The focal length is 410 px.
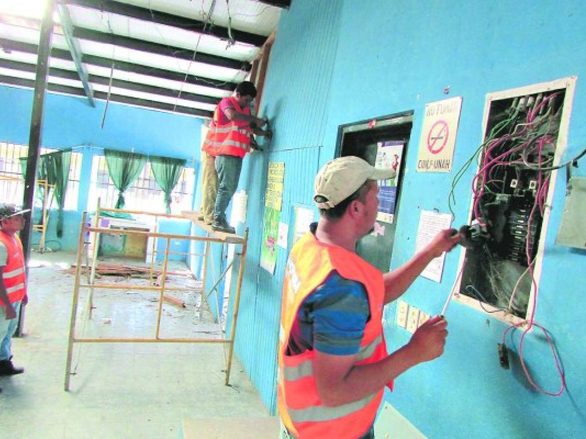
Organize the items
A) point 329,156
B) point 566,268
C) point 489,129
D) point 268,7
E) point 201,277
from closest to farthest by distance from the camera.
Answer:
point 566,268, point 489,129, point 329,156, point 268,7, point 201,277

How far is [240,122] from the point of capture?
4.10 metres

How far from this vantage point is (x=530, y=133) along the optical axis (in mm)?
1378

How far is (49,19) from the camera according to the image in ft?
14.9

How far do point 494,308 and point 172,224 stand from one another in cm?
1040

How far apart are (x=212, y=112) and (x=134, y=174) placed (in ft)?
11.0

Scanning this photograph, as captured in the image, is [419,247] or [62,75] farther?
[62,75]

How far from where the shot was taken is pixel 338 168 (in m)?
1.30

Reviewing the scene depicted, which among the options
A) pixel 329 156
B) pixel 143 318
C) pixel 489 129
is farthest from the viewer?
pixel 143 318

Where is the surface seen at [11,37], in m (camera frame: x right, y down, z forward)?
(-4.43, -2.87, 6.25)

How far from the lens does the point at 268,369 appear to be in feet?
12.4

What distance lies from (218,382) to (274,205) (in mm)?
1947

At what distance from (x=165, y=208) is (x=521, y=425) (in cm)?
1060

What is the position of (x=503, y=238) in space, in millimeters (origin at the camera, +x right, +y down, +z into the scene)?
(744, 67, 1452)

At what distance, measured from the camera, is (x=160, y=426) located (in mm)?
3310

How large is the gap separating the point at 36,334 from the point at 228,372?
2.58 m

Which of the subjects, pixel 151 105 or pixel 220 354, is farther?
pixel 151 105

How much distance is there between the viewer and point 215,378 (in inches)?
168

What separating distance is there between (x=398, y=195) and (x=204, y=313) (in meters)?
5.16

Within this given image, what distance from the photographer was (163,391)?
152 inches

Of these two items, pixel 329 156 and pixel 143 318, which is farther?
pixel 143 318

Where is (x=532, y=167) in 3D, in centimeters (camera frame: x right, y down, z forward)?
(75, -16, 129)

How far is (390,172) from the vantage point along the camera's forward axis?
4.69ft
